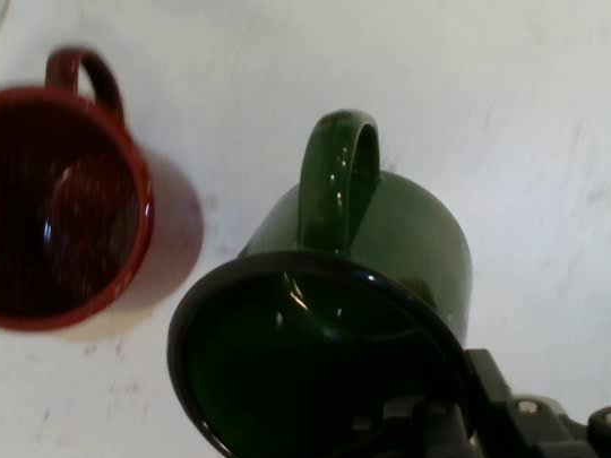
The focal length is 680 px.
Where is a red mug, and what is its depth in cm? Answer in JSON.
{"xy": [62, 204], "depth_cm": 35.8}
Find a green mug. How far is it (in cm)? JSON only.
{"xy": [336, 317], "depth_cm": 22.1}
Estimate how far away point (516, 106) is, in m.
0.336
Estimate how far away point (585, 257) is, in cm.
33.0
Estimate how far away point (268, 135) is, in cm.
35.0
